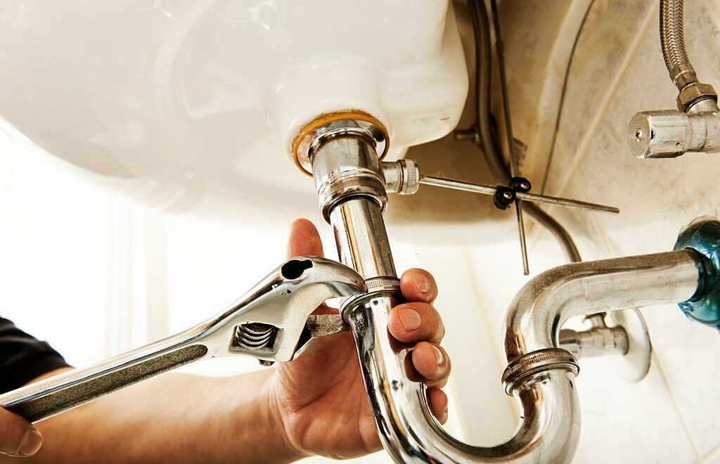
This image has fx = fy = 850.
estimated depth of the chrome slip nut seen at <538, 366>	46.2 cm
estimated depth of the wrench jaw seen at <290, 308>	46.7 cm
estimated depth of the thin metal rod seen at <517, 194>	65.5 cm
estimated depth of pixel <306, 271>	45.9 cm
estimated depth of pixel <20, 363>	73.6 cm
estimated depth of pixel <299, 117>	55.7 cm
